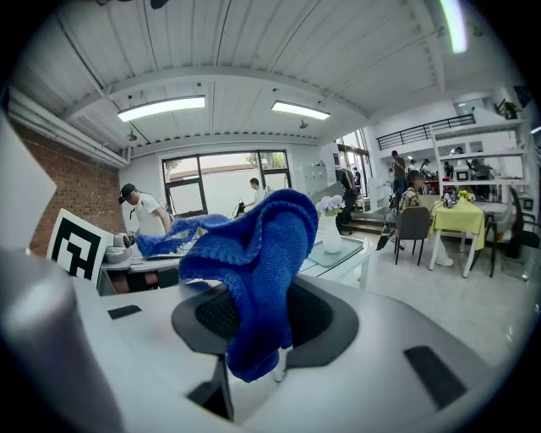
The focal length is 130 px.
If I'm looking through this camera, how far away is the surface at (186,157)? That's 2.76 m.
Is the surface at (330,265) nearer to the camera than the surface at (263,156), or the other way round? The surface at (330,265), by the look of it.
What's the camera's distance to the surface at (275,174)? Approximately 3.74 m.
